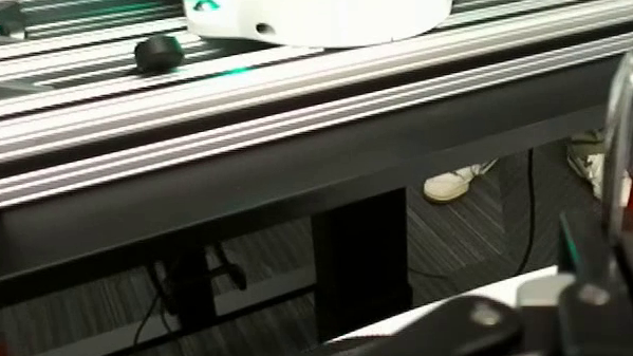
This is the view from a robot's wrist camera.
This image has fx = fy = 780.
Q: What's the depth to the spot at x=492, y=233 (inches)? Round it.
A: 69 in
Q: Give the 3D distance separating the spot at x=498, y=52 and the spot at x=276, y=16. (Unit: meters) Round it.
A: 0.13 m
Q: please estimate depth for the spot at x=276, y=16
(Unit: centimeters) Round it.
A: 44 cm
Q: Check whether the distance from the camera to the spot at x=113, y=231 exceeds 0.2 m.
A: yep
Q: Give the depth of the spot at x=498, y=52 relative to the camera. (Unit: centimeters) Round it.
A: 46 cm
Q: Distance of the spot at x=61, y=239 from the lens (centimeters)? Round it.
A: 37 cm
